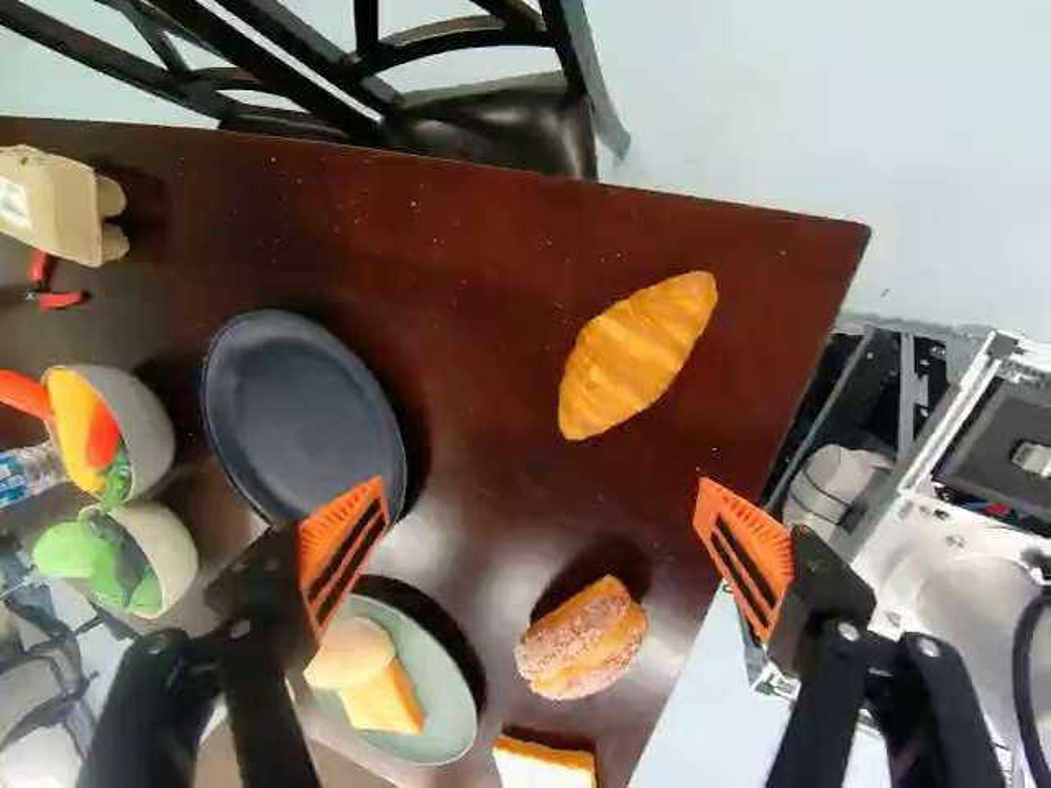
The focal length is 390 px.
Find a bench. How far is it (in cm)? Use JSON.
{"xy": [460, 247], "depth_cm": 29.9}
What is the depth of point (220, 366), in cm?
39.6
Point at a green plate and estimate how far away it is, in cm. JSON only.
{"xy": [436, 675], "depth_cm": 44.2}
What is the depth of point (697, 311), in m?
0.237
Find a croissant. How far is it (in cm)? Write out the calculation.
Position in the image: (636, 355)
Endpoints: (559, 403), (718, 297)
Span in pixels = sqrt((718 - 559)**2 + (403 - 297)**2) = 191 px
Actual span ~ 12.1 cm
Distance from the camera = focal length * actual span / span in pixels = 390 * 12.1 / 191 = 24.7 cm
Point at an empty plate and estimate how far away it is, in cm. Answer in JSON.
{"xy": [304, 411], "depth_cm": 39.0}
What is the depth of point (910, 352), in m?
0.504
